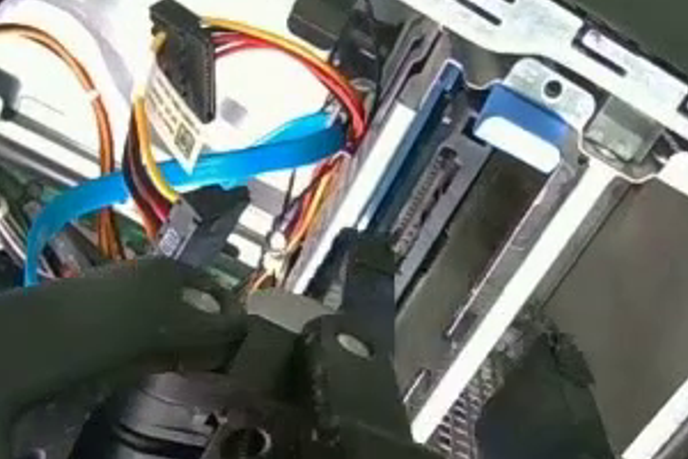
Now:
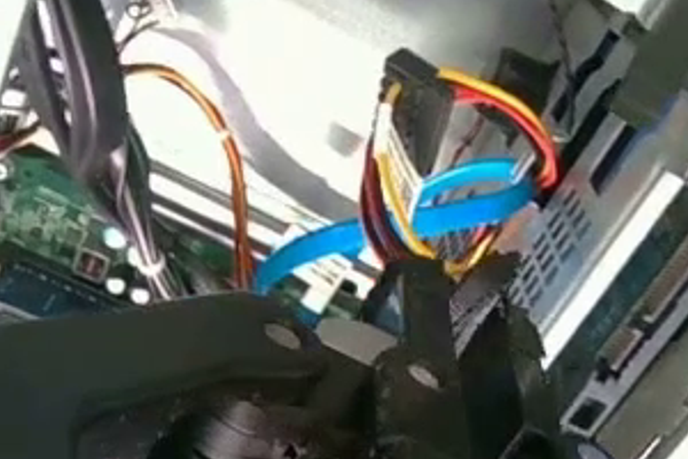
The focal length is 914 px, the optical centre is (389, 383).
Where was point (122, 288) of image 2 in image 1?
[3, 244]
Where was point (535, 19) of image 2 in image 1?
out of view
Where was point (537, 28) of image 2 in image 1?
out of view
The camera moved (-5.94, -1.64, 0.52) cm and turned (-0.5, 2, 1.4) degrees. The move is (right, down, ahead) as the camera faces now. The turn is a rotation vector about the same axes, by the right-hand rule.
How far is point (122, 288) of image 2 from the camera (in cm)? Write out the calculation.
In image 1: (3, 244)
Lens distortion: small
With the camera's turn undone = (3, 244) rotated by (0.5, -2, -1.4) degrees = (-39, 244)
Parallax in x = -39 − 122 = -161 px
Pixels from centre = -39 − 389 = -428 px
Depth = (focal length × move right − pixels from centre × move ahead) ÷ parallax = (914 × (-5.94) − (-428) × 0.52) ÷ (-161) = (-5429.16 − (-222.56)) ÷ (-161) = -5206.6 ÷ (-161) = 32.3 cm
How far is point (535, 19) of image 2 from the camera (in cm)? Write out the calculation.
In image 1: out of view, so can't triangulate
Depth ≈ 29.9 cm
